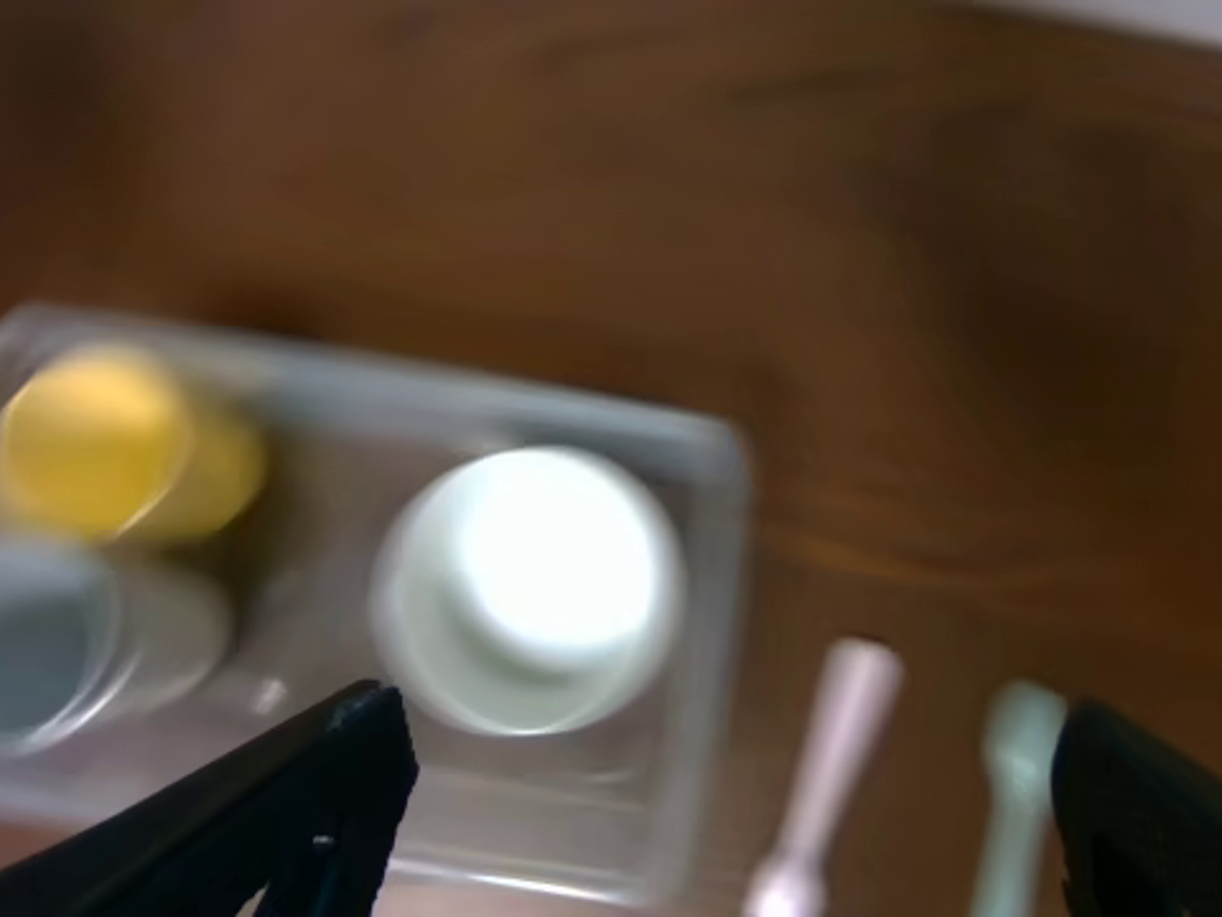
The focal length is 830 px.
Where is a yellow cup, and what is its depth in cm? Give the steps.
Position in the image: (126, 459)
Edges: (108, 539), (148, 354)
Size in the image = √((148 - 108)² + (539 - 354)²) = 189 px
True size ≈ 7.7 cm
Depth = focal length × true size / size in the image = 830 × 7.7 / 189 = 33.8 cm
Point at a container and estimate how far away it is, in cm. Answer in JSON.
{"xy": [551, 813], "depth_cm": 39.5}
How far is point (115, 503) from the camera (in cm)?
33.6
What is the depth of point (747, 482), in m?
0.425
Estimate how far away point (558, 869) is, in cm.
39.1
